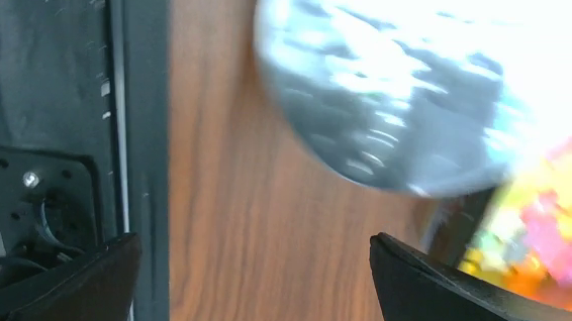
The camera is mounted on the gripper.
Do we move right or left to line up with the shiny metal scoop at (x=415, y=61)?
right
if the hand moves 0.02 m straight ahead, does it still fall short of the shiny metal scoop at (x=415, y=61)
no
